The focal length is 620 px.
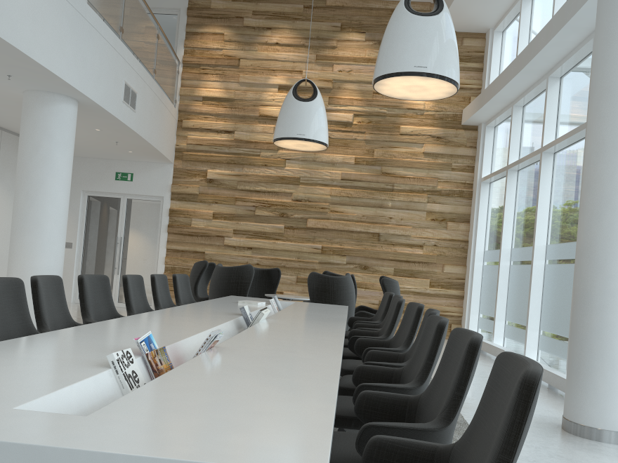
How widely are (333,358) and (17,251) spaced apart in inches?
239

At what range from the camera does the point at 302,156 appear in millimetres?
12783

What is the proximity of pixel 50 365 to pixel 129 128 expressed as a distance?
807 cm

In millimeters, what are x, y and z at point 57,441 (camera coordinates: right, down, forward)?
(-567, 475, 1393)

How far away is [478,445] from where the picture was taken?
183cm

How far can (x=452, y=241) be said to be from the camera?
12352 mm

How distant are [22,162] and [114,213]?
5419mm

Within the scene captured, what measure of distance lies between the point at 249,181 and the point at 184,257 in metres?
2.09

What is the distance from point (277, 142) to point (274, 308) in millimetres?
3734

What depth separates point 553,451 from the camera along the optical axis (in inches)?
174

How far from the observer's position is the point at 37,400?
69.6 inches

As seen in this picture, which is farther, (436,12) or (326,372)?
(436,12)

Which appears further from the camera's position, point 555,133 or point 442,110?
point 442,110

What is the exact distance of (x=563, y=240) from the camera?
8229 mm

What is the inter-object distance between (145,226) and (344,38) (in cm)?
567

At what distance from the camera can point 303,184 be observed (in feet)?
41.9

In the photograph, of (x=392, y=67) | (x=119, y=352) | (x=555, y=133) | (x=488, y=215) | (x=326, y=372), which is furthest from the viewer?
(x=488, y=215)

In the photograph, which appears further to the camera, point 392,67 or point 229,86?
point 229,86

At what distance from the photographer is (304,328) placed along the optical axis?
446 cm

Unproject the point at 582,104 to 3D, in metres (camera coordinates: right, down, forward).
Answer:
(3.53, -1.64, 8.07)

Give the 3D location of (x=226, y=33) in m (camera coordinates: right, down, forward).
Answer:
(-1.70, -4.09, 13.13)

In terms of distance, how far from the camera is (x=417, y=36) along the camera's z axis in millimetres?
6038

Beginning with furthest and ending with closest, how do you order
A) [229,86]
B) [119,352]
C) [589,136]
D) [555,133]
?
1. [229,86]
2. [555,133]
3. [589,136]
4. [119,352]
